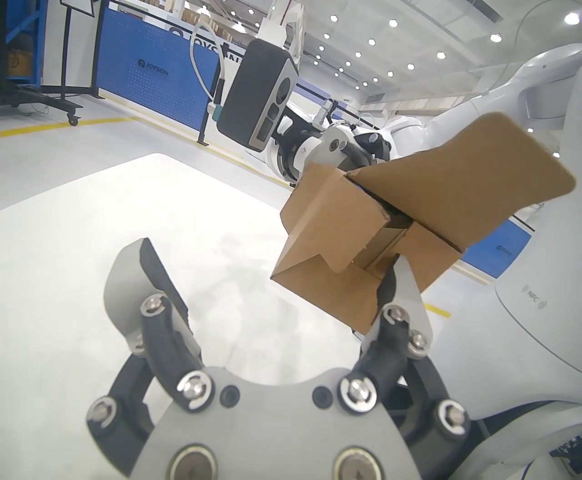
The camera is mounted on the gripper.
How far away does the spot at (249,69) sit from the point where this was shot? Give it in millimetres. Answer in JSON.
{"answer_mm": 141}
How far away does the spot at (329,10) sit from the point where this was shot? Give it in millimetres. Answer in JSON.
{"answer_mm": 4472}
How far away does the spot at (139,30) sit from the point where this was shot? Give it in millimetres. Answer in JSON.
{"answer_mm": 2314}
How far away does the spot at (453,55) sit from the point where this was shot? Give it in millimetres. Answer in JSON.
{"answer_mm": 4000}
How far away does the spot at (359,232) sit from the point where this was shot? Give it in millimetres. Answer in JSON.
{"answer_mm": 105}
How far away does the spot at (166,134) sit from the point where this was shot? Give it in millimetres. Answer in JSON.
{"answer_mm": 2691}
